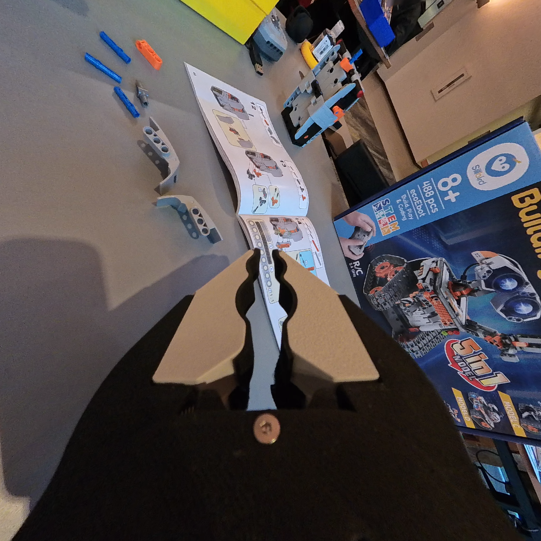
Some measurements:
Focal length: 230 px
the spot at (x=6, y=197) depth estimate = 12.4 centimetres.
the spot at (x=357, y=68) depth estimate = 222.7 centimetres.
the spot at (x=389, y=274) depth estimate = 32.1 centimetres.
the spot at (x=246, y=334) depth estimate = 7.8 centimetres.
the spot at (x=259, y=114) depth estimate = 31.9 centimetres.
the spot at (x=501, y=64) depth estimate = 481.1 centimetres.
